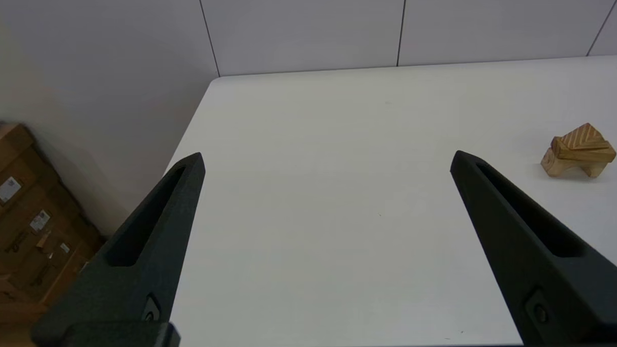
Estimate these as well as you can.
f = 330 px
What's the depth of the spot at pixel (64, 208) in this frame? Approximately 1073 millimetres
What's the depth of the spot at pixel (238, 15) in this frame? Approximately 661 millimetres
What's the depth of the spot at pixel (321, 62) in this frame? Approximately 726 millimetres
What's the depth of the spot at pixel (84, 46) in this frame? Approximately 713 millimetres
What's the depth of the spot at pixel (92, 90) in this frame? Approximately 788 millimetres
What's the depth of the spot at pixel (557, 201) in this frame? Approximately 411 millimetres
